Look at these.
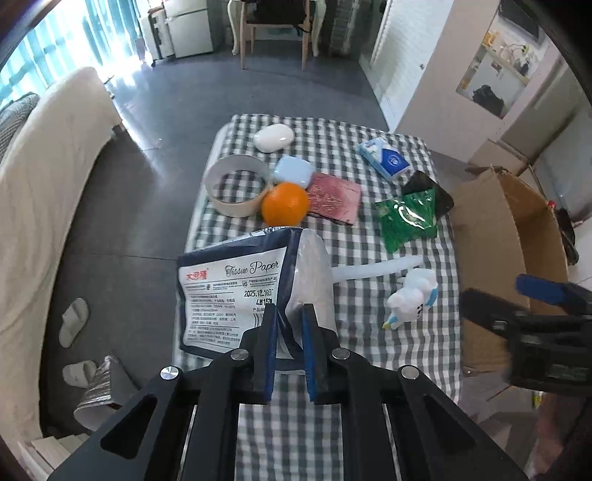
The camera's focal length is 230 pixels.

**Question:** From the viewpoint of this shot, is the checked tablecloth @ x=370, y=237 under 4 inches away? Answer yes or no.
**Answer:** no

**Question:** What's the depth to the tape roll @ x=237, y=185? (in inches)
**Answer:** 11.5 inches

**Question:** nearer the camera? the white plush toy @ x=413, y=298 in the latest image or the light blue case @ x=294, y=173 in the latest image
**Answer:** the white plush toy

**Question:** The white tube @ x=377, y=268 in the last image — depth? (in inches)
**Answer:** 10.1 inches

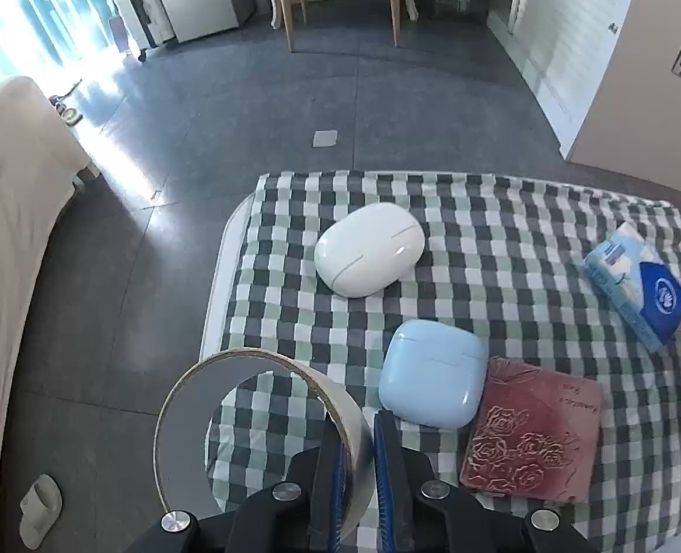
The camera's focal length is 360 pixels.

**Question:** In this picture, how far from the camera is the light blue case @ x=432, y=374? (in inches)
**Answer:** 6.1 inches

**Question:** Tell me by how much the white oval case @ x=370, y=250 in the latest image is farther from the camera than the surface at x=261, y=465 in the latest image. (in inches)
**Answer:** 1.2 inches

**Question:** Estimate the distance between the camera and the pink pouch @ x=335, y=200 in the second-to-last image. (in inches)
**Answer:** 11.1 inches

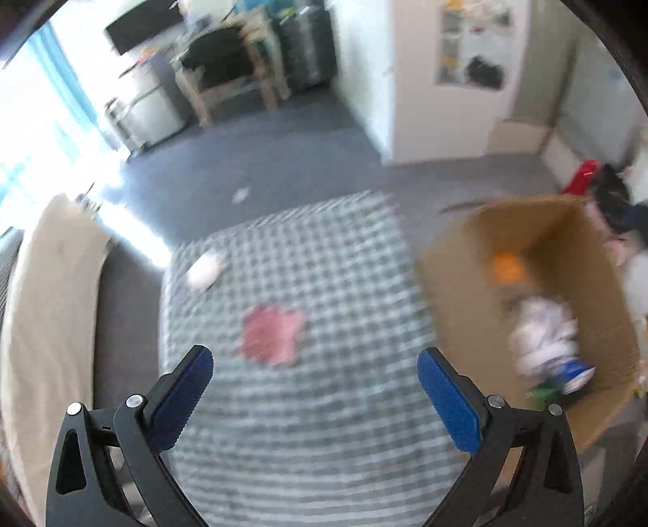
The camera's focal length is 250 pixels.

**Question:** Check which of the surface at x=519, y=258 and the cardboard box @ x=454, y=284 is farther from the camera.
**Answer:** the surface at x=519, y=258

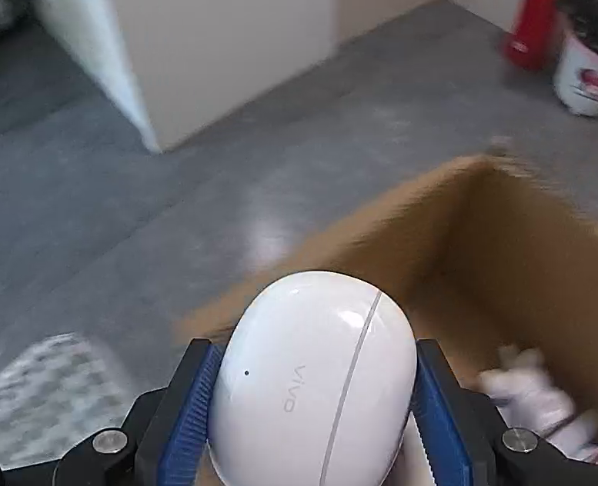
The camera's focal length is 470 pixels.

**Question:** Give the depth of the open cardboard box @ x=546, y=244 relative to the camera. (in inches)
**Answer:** 11.2 inches

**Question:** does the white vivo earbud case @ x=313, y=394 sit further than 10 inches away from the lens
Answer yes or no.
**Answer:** no

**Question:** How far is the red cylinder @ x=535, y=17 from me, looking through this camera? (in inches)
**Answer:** 45.3 inches

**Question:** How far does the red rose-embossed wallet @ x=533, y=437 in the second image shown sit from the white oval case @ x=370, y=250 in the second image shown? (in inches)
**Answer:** 5.0 inches

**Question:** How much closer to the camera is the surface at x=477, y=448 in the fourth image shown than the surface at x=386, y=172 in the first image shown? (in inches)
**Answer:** 8.8 inches

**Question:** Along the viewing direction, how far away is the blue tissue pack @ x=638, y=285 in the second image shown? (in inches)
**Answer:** 6.2 inches

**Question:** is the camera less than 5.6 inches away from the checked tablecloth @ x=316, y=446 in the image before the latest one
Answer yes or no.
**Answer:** no

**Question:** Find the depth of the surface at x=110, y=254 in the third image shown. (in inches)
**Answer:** 46.8 inches

